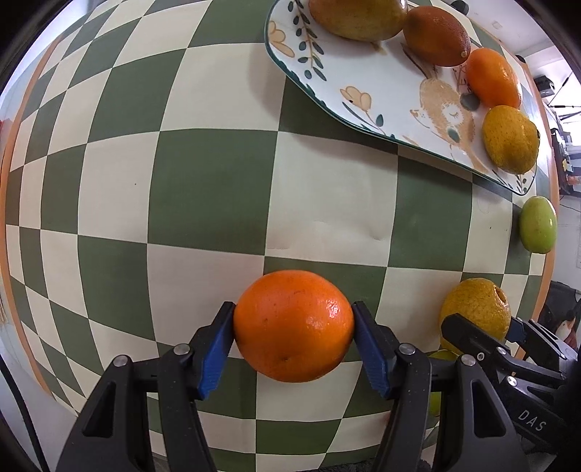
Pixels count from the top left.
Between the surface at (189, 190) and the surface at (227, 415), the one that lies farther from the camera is the surface at (227, 415).
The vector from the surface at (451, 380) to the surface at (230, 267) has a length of 5 in.
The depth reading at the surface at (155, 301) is 5 in.
